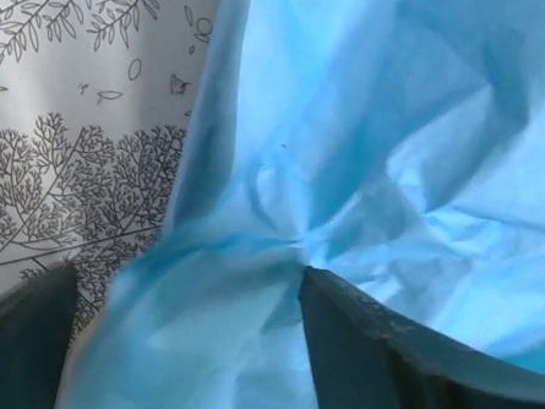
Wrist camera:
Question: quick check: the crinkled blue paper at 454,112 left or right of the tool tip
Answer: right

